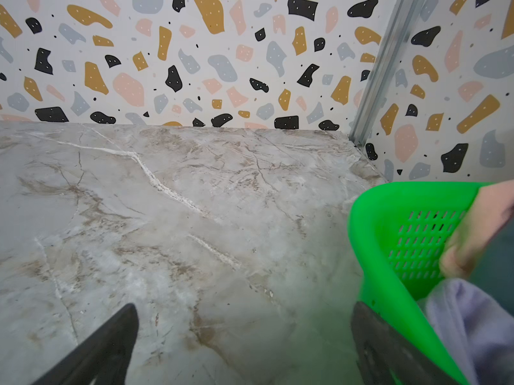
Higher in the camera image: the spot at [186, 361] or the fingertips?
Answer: the fingertips
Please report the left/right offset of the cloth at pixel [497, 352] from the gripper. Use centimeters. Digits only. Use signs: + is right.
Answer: 12.0
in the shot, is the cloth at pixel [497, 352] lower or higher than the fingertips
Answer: lower
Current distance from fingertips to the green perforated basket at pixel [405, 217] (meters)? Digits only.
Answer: 0.149
